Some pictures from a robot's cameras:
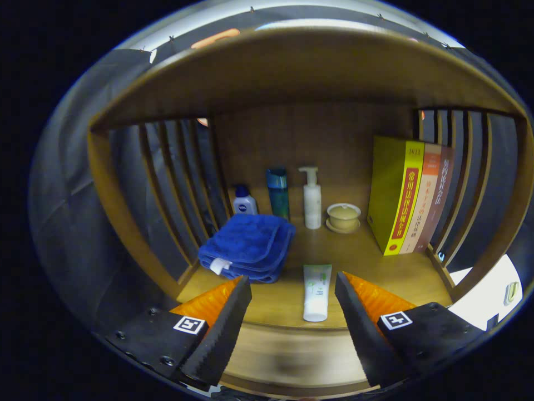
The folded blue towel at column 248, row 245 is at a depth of 37 cm.
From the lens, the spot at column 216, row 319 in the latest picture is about 8 cm away.
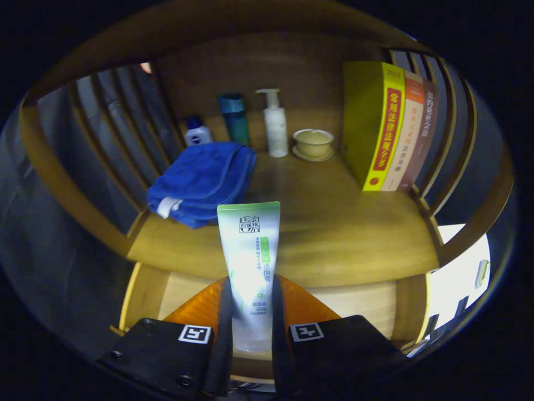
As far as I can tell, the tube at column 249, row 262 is 12 cm from the camera.
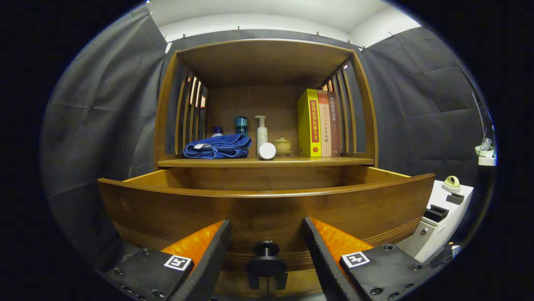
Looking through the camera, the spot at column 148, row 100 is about 90 cm away.
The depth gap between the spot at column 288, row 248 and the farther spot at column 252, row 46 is 22 cm.
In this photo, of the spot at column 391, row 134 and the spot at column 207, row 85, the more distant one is the spot at column 391, row 134.
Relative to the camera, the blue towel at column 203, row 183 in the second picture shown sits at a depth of 30 cm.
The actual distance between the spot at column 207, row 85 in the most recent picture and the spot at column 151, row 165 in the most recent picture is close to 73 cm.
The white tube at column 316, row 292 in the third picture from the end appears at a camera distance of 28 cm.
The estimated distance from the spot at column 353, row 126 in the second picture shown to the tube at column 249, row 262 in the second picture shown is 40 cm.
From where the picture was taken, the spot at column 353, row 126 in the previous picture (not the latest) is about 36 cm away.
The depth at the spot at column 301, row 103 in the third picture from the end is 38 cm.
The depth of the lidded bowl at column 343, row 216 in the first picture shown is 45 cm.
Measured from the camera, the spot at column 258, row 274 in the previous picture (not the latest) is 12 cm away.
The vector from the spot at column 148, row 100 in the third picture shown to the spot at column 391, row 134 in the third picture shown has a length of 201 cm.
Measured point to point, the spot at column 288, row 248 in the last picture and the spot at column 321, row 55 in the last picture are 57 cm apart.
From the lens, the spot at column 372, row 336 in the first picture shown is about 5 cm away.
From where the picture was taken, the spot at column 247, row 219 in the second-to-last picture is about 12 cm away.
